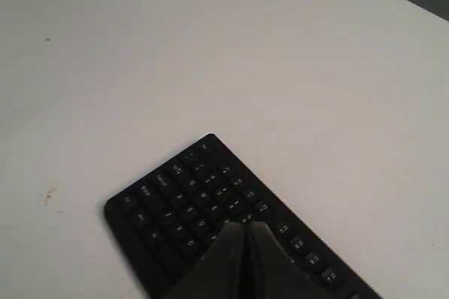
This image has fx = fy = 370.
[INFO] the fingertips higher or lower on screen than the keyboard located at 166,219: lower
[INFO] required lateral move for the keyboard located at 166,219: left
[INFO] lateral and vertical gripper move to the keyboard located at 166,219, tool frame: 6.9 cm left, 9.9 cm down
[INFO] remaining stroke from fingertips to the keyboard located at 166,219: 21.5 cm
